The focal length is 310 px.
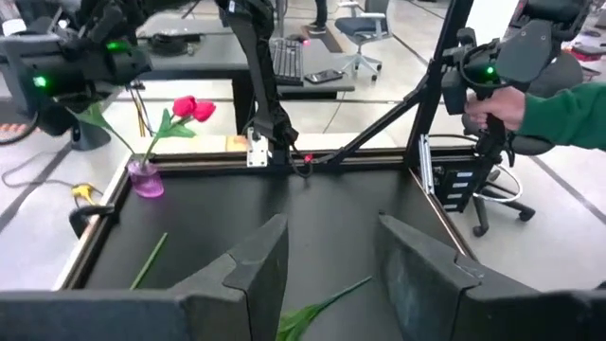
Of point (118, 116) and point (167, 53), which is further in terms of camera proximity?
point (118, 116)

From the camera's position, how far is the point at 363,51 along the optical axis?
4220 millimetres

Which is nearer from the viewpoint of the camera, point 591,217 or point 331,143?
point 331,143

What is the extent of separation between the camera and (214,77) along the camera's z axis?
3.288ft

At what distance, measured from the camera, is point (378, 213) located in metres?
0.70

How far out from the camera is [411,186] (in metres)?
0.78

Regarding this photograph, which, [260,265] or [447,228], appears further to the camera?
[447,228]

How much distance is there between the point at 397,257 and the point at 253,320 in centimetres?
4.4

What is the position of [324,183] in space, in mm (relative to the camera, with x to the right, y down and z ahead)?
(47, 25, 773)

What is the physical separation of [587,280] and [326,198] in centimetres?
172.6

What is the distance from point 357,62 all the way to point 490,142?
9.951 ft

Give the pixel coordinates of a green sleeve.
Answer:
(559,114)

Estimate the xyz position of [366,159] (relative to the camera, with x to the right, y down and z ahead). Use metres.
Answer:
(0.167, -0.038, 0.840)

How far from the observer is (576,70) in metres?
1.52

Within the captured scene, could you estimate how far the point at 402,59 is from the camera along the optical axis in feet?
13.55

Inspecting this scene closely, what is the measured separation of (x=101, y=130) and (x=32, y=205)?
2.350 ft

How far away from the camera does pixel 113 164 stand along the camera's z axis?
2.10 metres

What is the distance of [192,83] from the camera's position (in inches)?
122.81
